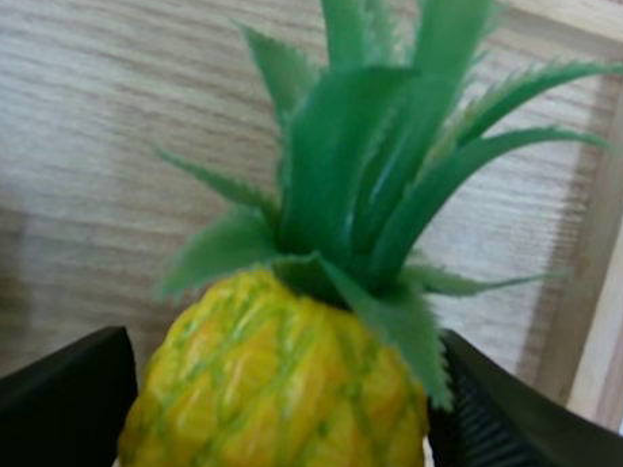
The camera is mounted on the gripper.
Q: Estimate depth: the pineapple at 276,417.
A: That's 7.8 centimetres.
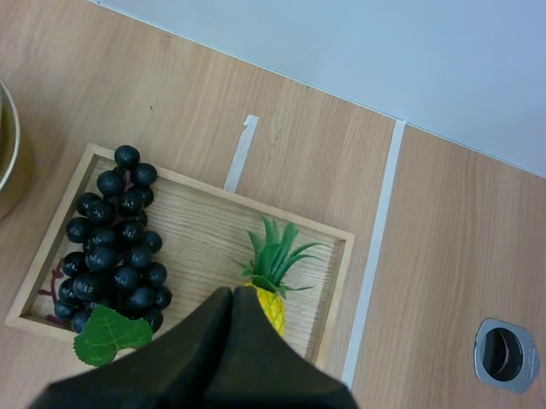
Q: Estimate depth: the surface at 390,107.
A: That's 38.0 centimetres.
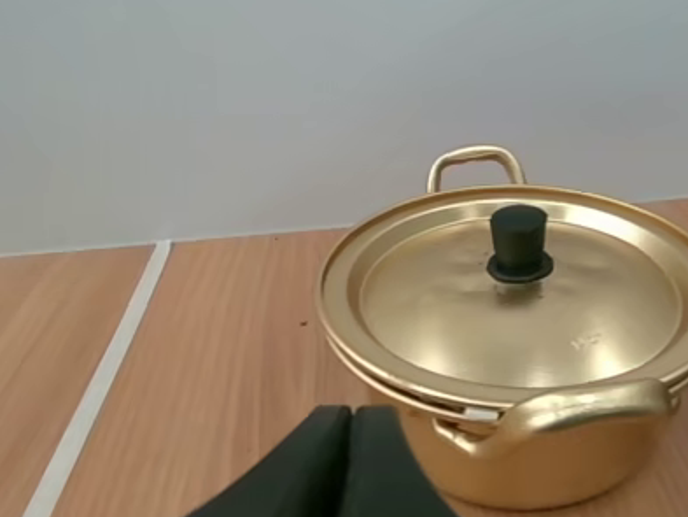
Q: Estimate depth: the desk at 195,382.
A: That's 37.0 centimetres.
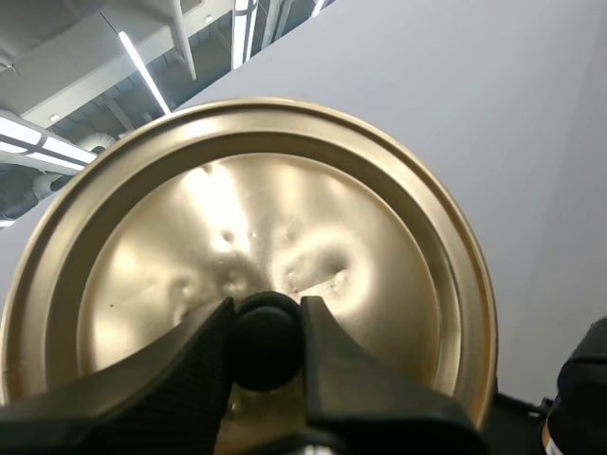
Q: Estimate depth: the surface at 116,81.
A: That's 209.0 centimetres.
